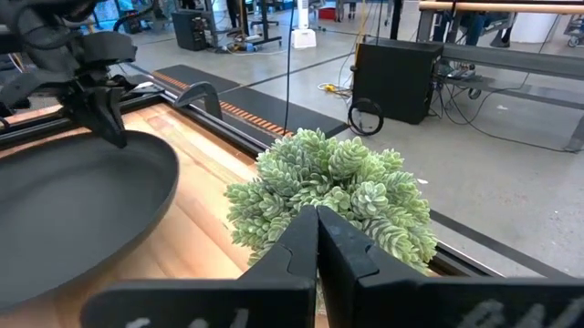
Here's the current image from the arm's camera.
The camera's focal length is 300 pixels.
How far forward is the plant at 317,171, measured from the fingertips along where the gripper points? Approximately 10.2 cm.
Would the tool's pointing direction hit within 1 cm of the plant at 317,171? no
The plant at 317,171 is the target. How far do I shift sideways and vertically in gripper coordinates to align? 0.9 cm right, 2.3 cm down.
